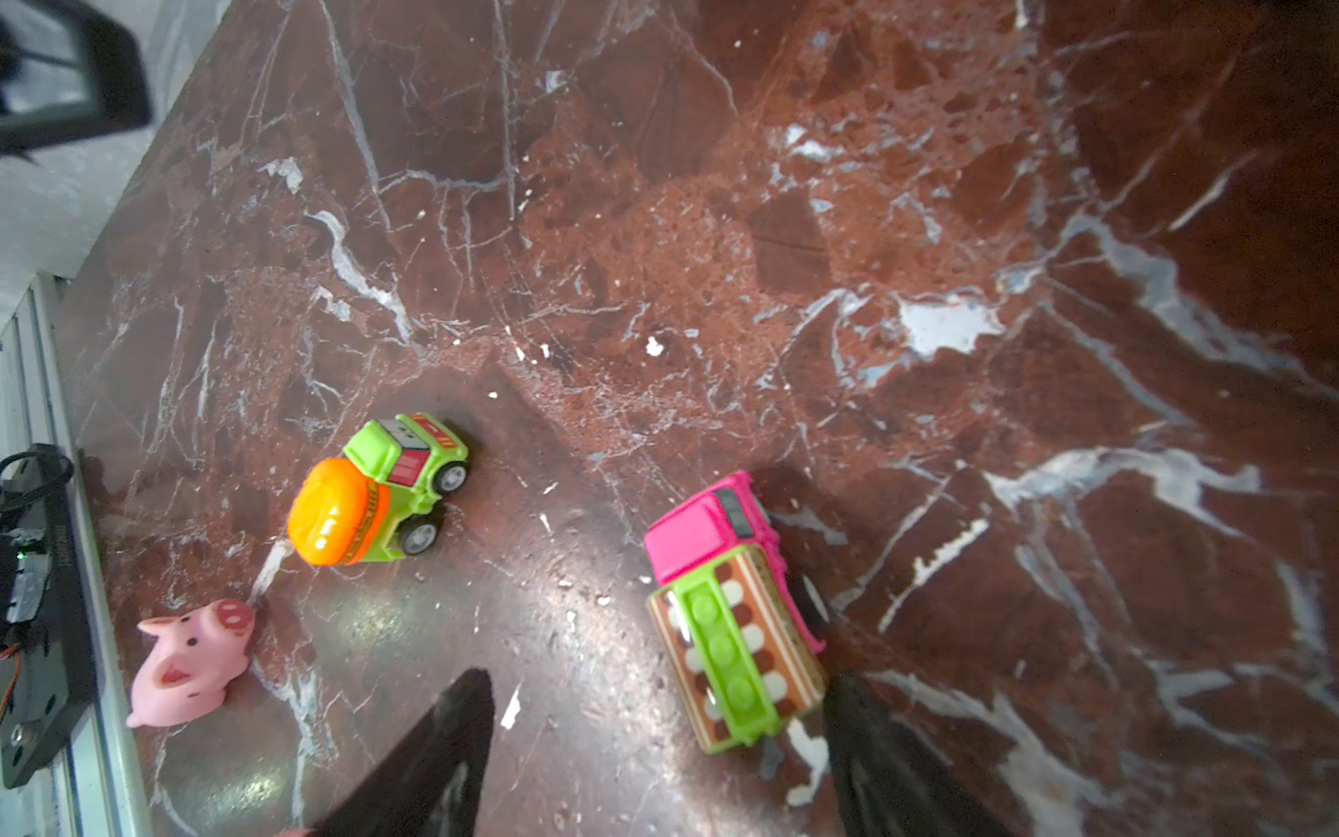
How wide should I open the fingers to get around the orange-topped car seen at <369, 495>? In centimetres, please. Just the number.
4.3
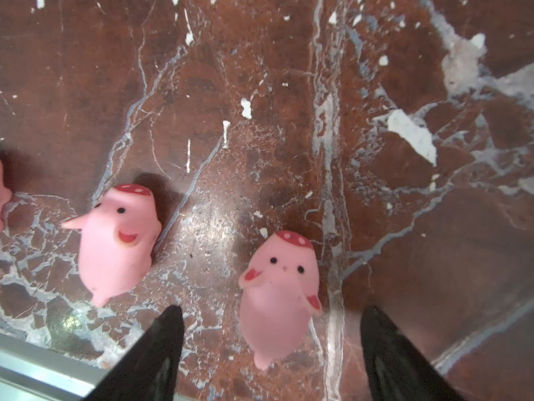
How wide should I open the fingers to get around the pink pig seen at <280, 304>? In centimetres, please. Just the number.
3.1
